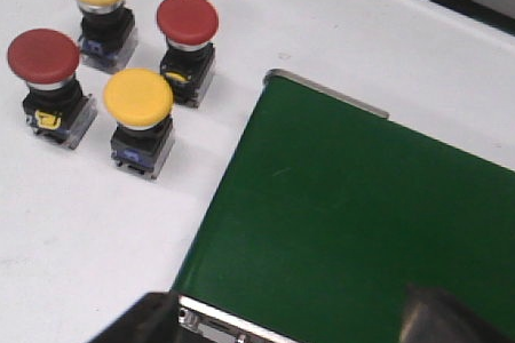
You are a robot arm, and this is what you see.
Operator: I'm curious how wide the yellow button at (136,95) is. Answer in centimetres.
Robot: Approximately 3.7 centimetres.
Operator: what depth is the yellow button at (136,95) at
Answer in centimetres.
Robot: 31.9 centimetres, roughly.
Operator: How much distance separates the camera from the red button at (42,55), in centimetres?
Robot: The red button at (42,55) sits about 31.7 centimetres away.
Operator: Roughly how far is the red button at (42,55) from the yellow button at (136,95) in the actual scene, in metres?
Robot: Straight line: 0.056 metres.
